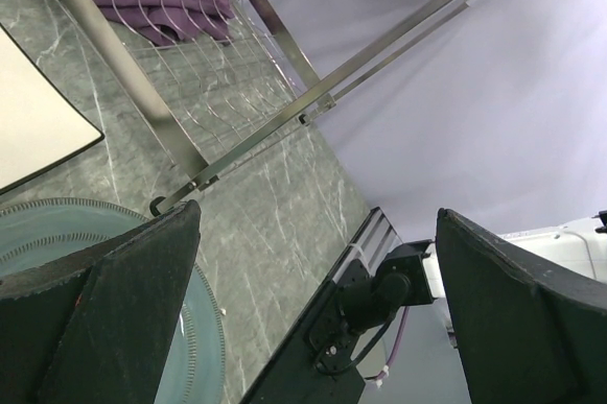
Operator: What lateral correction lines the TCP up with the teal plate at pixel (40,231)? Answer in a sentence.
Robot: For the fingers to line up with the teal plate at pixel (40,231), the hand should shift 0.201 metres left.
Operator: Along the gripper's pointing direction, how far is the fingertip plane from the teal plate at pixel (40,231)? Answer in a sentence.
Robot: The gripper's remaining advance to be level with the teal plate at pixel (40,231) is 0.062 metres.
